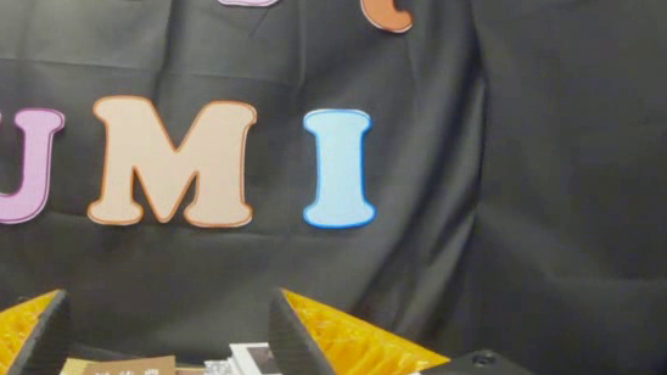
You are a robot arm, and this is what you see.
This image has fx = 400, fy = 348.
Between the point at (420,162) and the point at (181,255), what's closest to the camera? The point at (181,255).
Check whether the distance from the camera to the point at (145,207) is below 400 millimetres. No.
Is the camera closer to the point at (455,276) than to the point at (84,247)? No.
how far away is the point at (181,255) from the point at (420,162)
I need it in mm. A rough figure will do. Say it as you would aloud. Six hundred twenty-five millimetres.
Give the depth of the point at (325,98) relative to the camera. I need it in mm. A rough figure will do. Say it as you would aloud. Nine hundred seventy-eight millimetres.
Quick one: depth of the point at (390,110) (mm)? A rough figure will do. Say it as you would aloud. One thousand fourteen millimetres.
how far is the point at (325,98) from the point at (455,276) in real life
I need it in mm. A rough figure will do. Say it as you would aloud. Six hundred thirty-three millimetres.
So how far is the point at (84,247) from the point at (145,207) (mm)? A rough figure will do. Say it as you would aloud. One hundred eighty-three millimetres.
